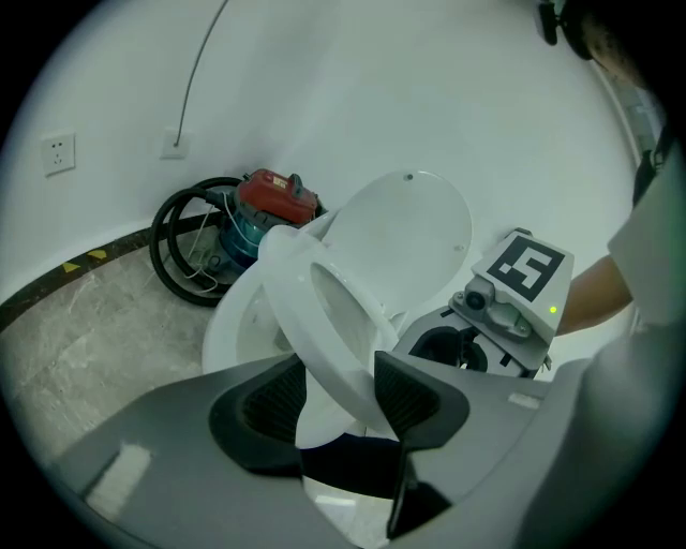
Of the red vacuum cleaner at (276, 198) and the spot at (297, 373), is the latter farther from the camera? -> No
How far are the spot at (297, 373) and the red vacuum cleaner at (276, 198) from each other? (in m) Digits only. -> 0.536
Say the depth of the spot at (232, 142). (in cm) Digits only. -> 41.9
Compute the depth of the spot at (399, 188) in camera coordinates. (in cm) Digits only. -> 39.6
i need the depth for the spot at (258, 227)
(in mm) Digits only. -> 481
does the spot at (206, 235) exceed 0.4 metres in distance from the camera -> Yes
